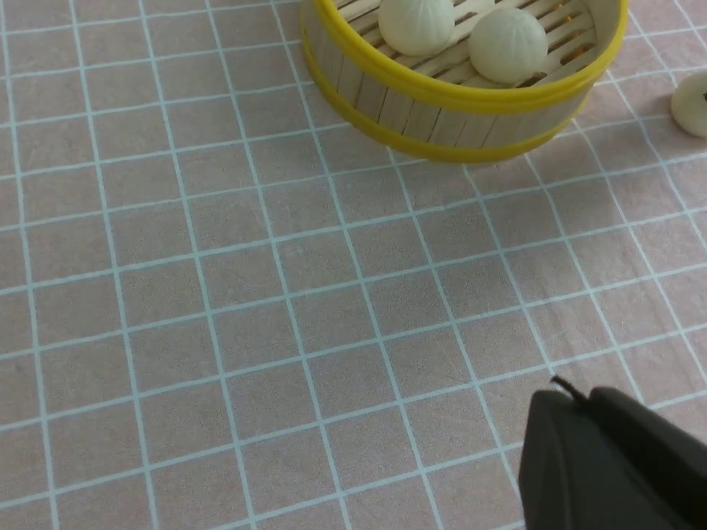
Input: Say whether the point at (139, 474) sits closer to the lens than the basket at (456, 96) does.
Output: Yes
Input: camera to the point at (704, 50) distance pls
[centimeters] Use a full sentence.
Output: From where the picture was taken, the point at (704, 50) is about 56.7 centimeters away.
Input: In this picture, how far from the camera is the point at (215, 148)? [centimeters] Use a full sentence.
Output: From the lens, the point at (215, 148) is about 44.1 centimeters away.
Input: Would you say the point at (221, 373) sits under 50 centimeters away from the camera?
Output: Yes
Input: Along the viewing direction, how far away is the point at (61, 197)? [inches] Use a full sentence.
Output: The range from the camera to the point at (61, 197) is 16.0 inches.
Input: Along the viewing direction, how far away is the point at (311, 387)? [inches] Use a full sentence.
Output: In this image, the depth of the point at (311, 387) is roughly 15.0 inches.
